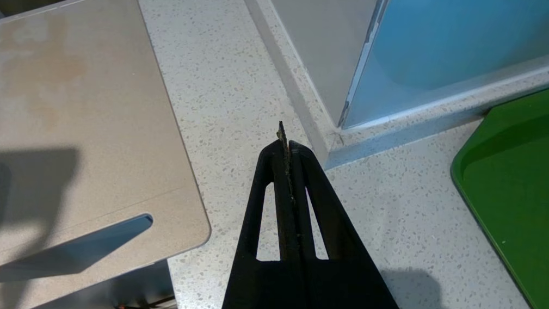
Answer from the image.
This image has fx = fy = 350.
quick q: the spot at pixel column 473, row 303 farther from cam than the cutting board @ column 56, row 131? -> no
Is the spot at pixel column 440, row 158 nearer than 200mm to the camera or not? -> no
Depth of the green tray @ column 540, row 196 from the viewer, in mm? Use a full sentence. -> The green tray @ column 540, row 196 has a depth from the camera of 351mm.
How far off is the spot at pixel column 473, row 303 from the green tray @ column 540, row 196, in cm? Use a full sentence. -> distance from the green tray @ column 540, row 196 to the spot at pixel column 473, row 303 is roughly 13.0cm
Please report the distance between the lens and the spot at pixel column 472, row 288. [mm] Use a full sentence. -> The z-distance from the camera to the spot at pixel column 472, row 288 is 314mm.
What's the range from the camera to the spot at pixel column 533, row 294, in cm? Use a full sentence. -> In this image, the depth of the spot at pixel column 533, row 294 is roughly 30.9cm.
